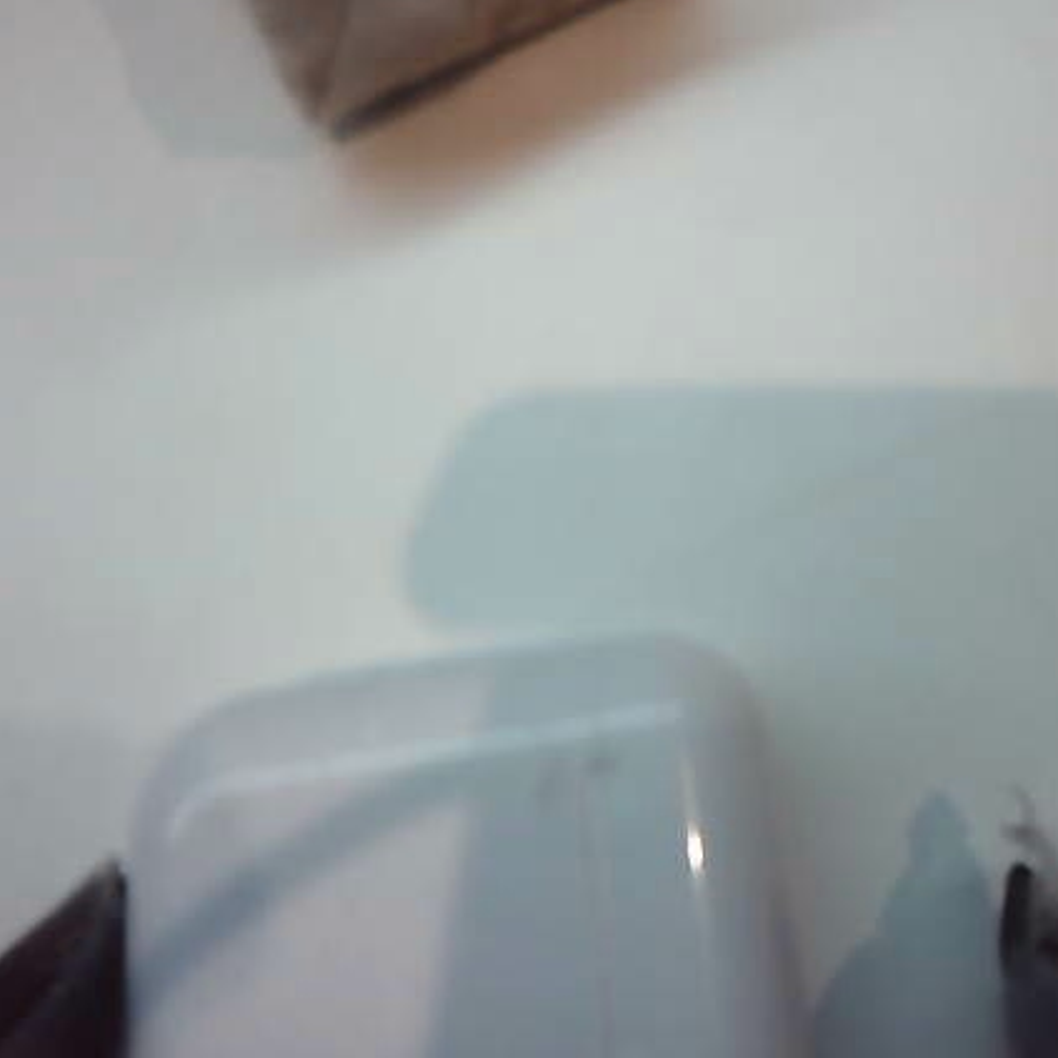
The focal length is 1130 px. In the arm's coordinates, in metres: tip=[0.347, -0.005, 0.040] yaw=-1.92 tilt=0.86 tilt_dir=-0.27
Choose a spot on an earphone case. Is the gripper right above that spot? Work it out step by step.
Earphone case: pixel (458, 861)
Where the gripper would land: (565, 915)
Gap right in the picture ≈ -0.007 m
Gap up in the picture ≈ 0.005 m
Picture right, in the arm's axes = (cos(yaw), sin(yaw)) = (cos(-1.92), sin(-1.92)) = (-0.342, -0.940)
Picture up, in the arm's axes = (-sin(yaw), cos(yaw)) = (0.940, -0.342)
Move = gap right × picture right + gap up × picture up = -0.007 × (-0.342, -0.940) + 0.005 × (0.940, -0.342) = (0.007, 0.005) m
Target = tip + move = (0.347, -0.005) + (0.007, 0.005) = (0.354, 0.000) m
Length of the move = √(0.007² + 0.005²) = 0.009 m
Lined up (within 0.02 m)? 0.009 < 0.02, so yes
